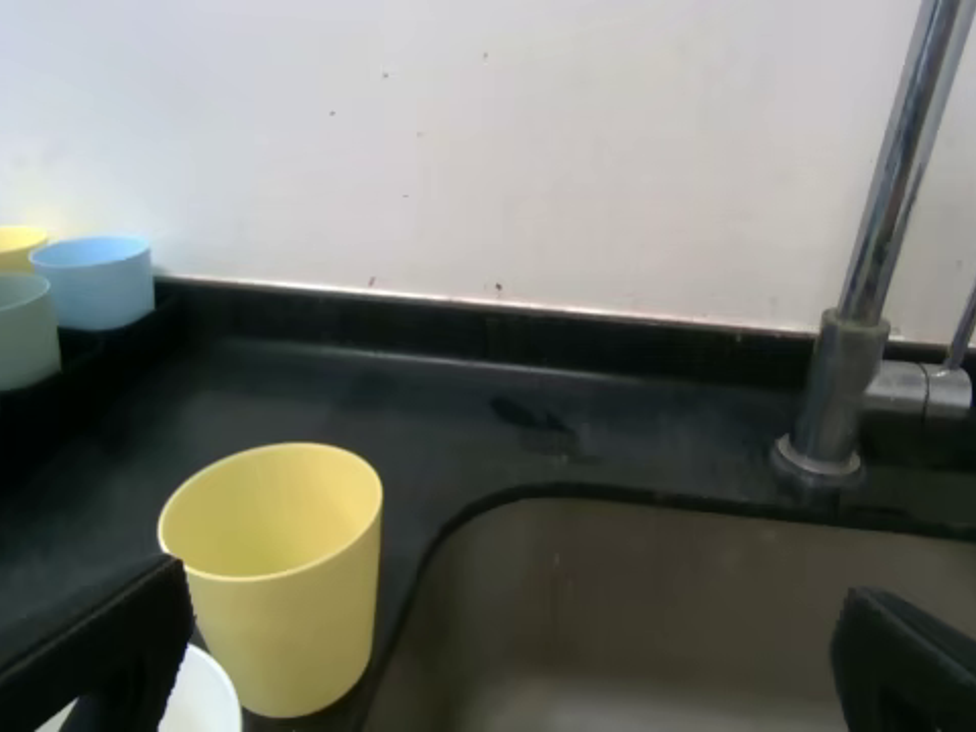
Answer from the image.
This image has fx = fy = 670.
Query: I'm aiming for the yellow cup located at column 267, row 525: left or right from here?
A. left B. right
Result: A
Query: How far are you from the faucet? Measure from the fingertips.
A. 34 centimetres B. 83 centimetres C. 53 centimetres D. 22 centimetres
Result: A
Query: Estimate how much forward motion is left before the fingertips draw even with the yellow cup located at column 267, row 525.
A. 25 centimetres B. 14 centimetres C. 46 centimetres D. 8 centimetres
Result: B
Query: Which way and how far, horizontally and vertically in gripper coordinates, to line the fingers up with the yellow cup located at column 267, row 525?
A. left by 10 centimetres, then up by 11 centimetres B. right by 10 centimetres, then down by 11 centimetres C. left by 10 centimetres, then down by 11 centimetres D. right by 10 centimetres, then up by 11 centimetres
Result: C
